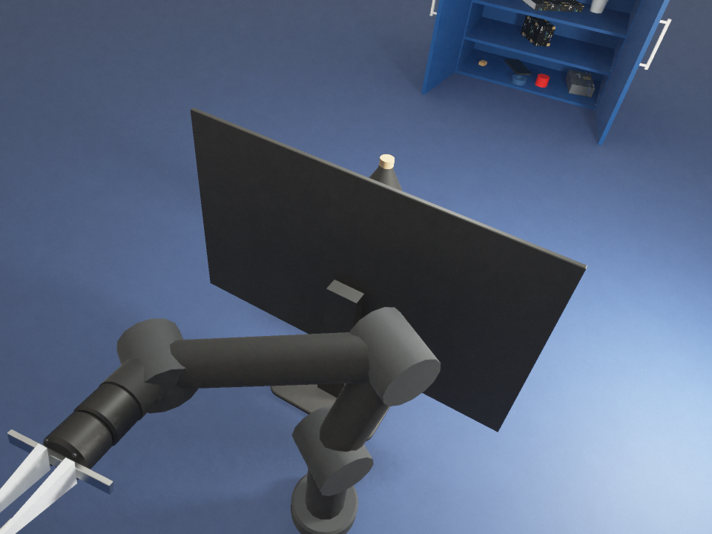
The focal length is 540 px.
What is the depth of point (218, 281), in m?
1.05
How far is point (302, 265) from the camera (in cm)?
89.1
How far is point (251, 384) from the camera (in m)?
0.66
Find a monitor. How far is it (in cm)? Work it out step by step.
Position in the image: (374, 261)
Endpoints: (201, 211), (542, 348)
Size in the image = sqrt((542 - 201)^2 + (348 - 211)^2) = 367 px
Real size: about 59.8 cm
Depth = focal length * real size / size in the image = 540 * 59.8 / 367 = 88.0 cm
